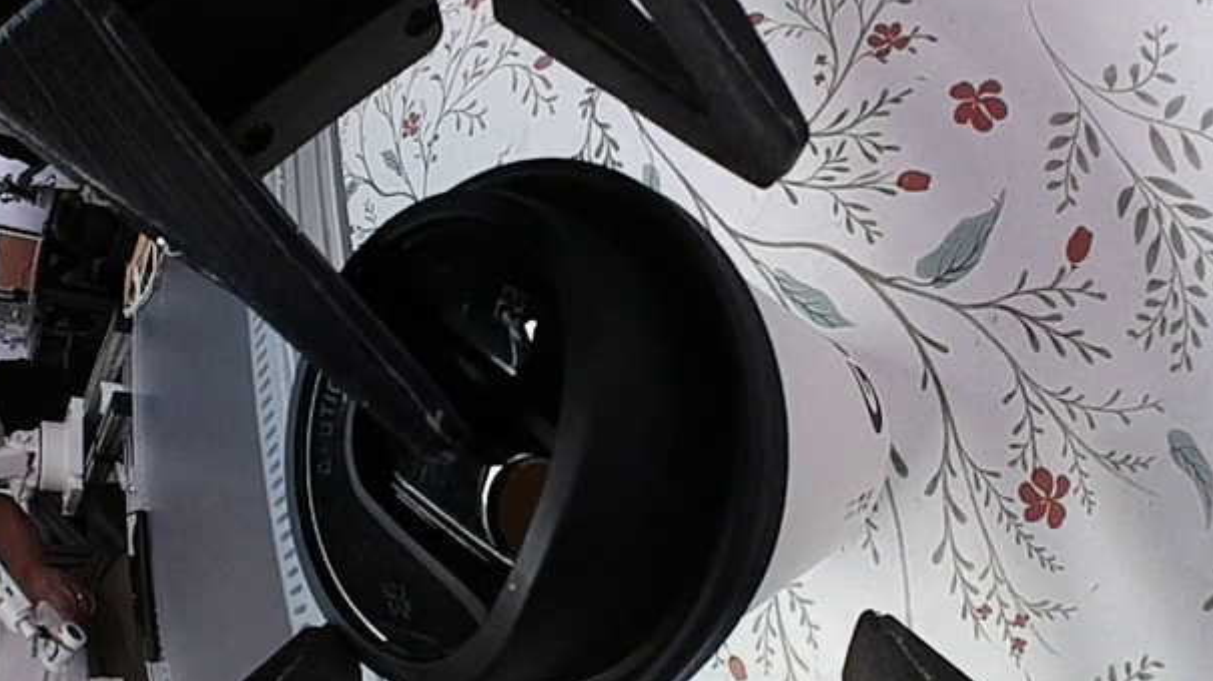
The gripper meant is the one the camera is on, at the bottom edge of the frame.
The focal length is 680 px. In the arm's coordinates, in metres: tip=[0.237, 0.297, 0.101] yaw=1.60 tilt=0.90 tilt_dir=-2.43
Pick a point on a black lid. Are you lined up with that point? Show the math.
Black lid: at (590, 329)
Where the gripper would land if lowered straight down: (599, 665)
Gap right in the image: about 0.018 m
Gap up in the image: about 0.045 m
Image right, in the arm's axes = (cos(yaw), sin(yaw)) = (cos(1.60), sin(1.60)) = (-0.029, 1.000)
Image up, in the arm's axes = (-sin(yaw), cos(yaw)) = (-1.000, -0.029)
Move = gap right * image right + gap up * image up = 0.018 * (-0.029, 1.000) + 0.045 * (-1.000, -0.029) = (-0.046, 0.017) m
Target = tip + move = (0.237, 0.297) + (-0.046, 0.017) = (0.191, 0.314) m
Distance to move = sqrt((-0.046)^2 + 0.017^2) = 0.049 m
Lined up (within 0.02 m)? 0.049 >= 0.02, so no
